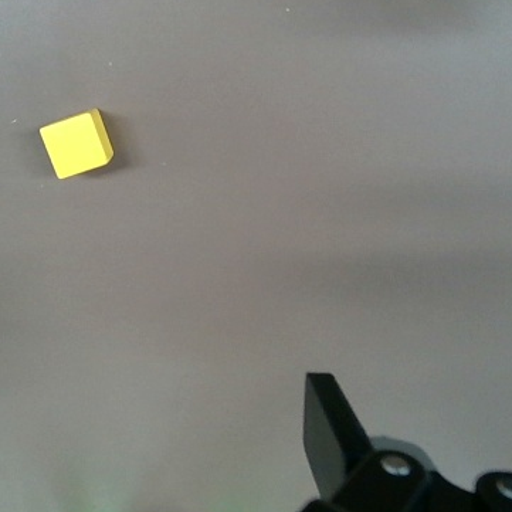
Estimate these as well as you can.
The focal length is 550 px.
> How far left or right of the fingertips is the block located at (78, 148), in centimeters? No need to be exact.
To be in line with the block located at (78, 148), the fingertips should slide 8 centimeters to the left.
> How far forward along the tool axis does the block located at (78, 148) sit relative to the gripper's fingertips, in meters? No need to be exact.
In the pointing direction, the distance still to close between the jaws and the block located at (78, 148) is 0.34 meters.
